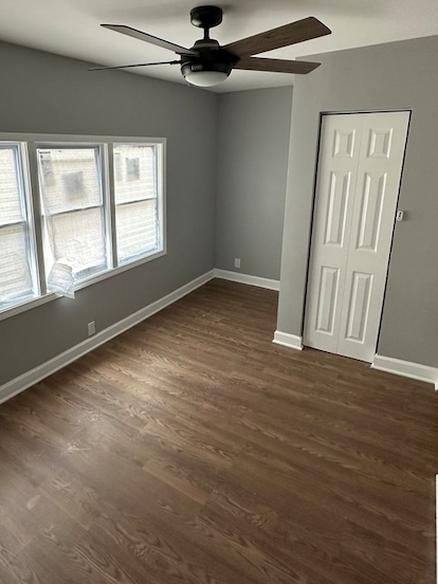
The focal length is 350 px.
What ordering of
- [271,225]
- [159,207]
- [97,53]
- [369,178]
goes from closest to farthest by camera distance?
[97,53]
[369,178]
[159,207]
[271,225]

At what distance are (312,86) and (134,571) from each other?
3255 mm

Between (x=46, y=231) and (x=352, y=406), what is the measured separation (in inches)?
105

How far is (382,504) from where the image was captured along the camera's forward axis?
7.14 ft

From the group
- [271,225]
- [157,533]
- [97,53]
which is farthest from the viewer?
[271,225]

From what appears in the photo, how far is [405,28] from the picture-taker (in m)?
2.14

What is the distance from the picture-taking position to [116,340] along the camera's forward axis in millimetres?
3521

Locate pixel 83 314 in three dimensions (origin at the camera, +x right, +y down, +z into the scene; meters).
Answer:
(-1.24, 0.18, 3.14)

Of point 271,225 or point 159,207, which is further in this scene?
point 271,225

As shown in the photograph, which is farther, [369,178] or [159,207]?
[159,207]

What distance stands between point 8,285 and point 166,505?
1776 millimetres

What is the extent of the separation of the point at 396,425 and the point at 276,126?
332 cm

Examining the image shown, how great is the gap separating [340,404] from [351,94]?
234cm

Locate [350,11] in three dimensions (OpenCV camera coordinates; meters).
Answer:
(0.72, -1.54, 1.80)

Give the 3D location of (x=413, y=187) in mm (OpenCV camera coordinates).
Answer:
(1435, -811, 2737)

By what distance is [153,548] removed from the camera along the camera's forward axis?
1843 mm

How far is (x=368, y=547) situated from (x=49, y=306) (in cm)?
248

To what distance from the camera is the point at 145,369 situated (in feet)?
10.2

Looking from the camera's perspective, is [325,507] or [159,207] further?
[159,207]

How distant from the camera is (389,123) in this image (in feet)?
8.77

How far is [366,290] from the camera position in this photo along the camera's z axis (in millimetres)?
3198

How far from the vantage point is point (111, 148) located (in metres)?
2.98

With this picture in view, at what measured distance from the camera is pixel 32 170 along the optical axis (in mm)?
2361
